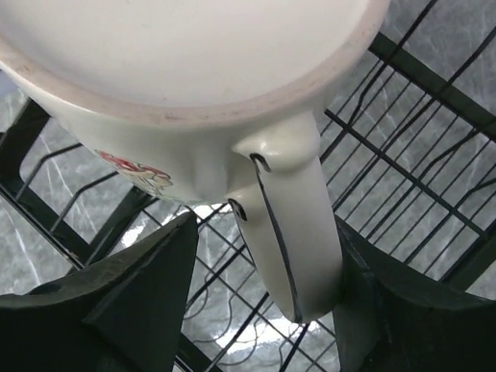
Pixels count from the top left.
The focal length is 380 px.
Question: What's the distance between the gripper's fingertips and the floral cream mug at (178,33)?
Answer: The separation between the fingertips and the floral cream mug at (178,33) measures 8.7 cm.

